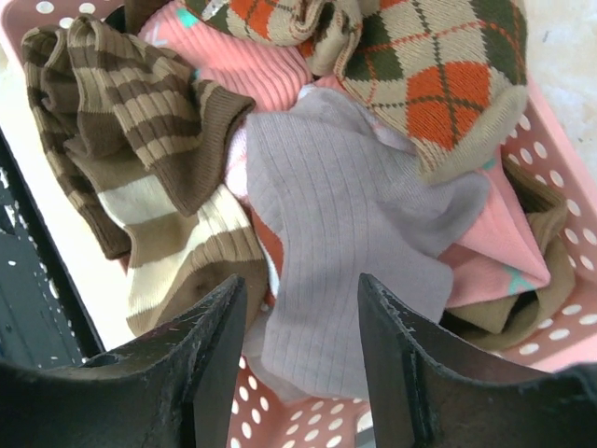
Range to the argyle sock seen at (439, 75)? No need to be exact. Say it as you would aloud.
fourteen centimetres
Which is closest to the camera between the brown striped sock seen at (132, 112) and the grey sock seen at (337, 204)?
the grey sock
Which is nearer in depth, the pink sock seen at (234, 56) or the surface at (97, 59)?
the surface at (97, 59)
